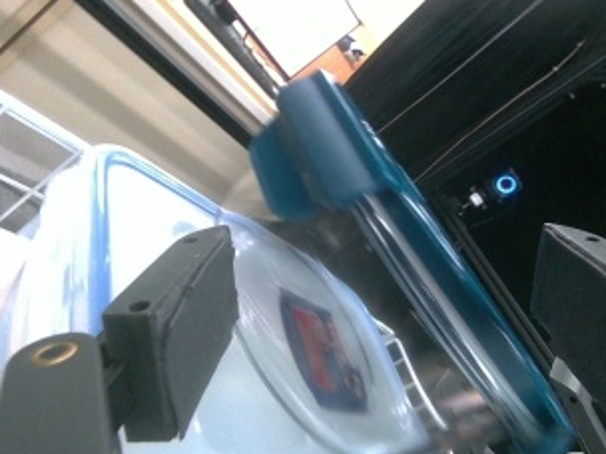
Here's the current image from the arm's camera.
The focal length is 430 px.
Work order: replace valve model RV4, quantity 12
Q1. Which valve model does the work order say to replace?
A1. Model RV4

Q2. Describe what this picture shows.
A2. A tilted, slightly blurry close-up shows a gripper's dark jaws around a pale, translucent plastic item and a shiny teal piece, with white wire racks nearby and a glowing blue ring on a dark background.

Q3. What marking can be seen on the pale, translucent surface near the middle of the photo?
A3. It has a dark patch with a red area in it, like a label or sticker.

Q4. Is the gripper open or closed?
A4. The gripper is open, with its dark jaws wide apart.

Q5. Taking the spot located at column 70, row 233 as the closer one, how much farther is the point at column 164, row 84?
A5. The point at column 164, row 84 is farther by 1.186 m.

